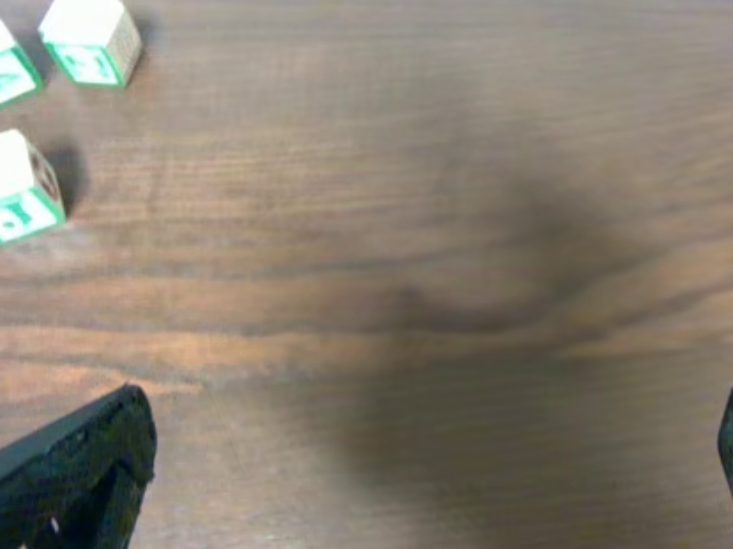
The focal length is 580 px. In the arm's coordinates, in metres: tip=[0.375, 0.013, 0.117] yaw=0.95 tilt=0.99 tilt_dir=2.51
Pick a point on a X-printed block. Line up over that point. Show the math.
X-printed block: at (89, 34)
Going straight down, the gripper lands at: (421, 518)
Error right in the picture ≈ -0.166 m
Error up in the picture ≈ 0.208 m
Picture right, in the arm's axes = (cos(yaw), sin(yaw)) = (cos(0.95), sin(0.95)) = (0.582, 0.813)
Picture up, in the arm's axes = (-sin(yaw), cos(yaw)) = (-0.813, 0.582)
Move = error right × picture right + error up × picture up = -0.166 × (0.582, 0.813) + 0.208 × (-0.813, 0.582) = (-0.266, -0.014) m
Goal = tip + move = (0.375, 0.013) + (-0.266, -0.014) = (0.109, -0.001) m
Length of the move = √((-0.266)² + (-0.014)²) = 0.266 m
Lined up before the move (within 0.02 m)? 0.266 ≥ 0.02, so no
